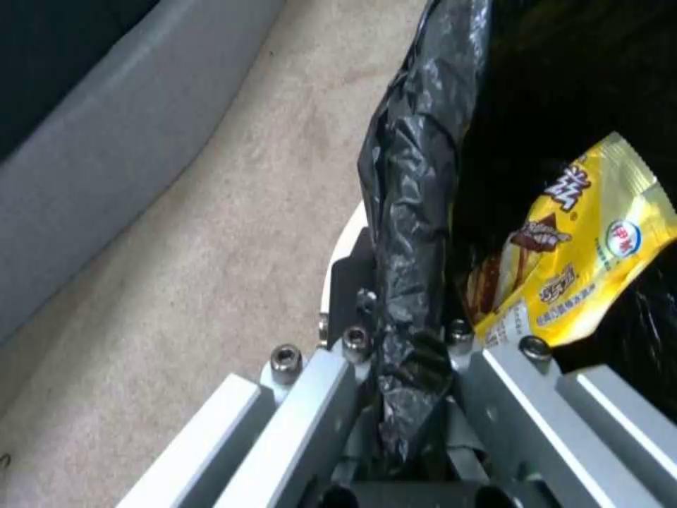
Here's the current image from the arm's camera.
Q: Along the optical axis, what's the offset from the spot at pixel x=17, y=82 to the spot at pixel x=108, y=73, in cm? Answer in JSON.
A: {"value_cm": 7.2}
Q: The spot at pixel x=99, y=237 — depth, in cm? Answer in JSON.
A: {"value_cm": 54.7}
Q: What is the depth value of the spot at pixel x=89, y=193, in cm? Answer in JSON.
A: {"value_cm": 50.2}
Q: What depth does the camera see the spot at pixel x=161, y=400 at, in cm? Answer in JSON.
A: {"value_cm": 43.2}
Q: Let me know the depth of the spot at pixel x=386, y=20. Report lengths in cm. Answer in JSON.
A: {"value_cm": 73.1}
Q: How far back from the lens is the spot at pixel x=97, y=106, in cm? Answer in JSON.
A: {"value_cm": 46.3}
